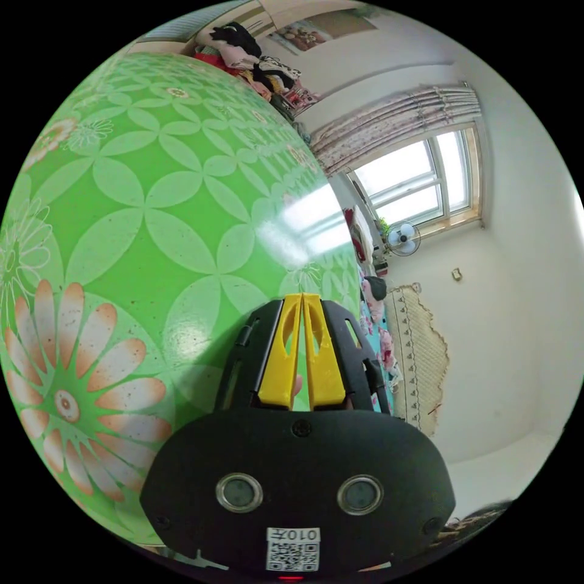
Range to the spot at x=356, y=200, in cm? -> 255.2 centimetres
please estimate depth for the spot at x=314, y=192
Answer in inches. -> 17.0 inches
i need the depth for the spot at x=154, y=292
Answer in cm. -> 9.3 centimetres
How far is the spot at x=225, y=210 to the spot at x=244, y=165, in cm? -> 11.5 centimetres
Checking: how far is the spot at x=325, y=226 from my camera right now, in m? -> 0.408 metres
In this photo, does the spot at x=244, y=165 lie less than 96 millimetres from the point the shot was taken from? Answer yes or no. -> no
